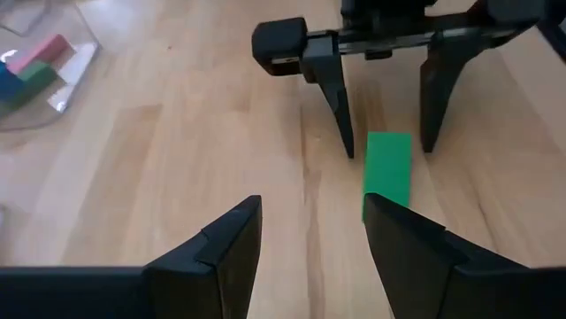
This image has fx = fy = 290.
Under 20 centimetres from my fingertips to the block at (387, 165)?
yes

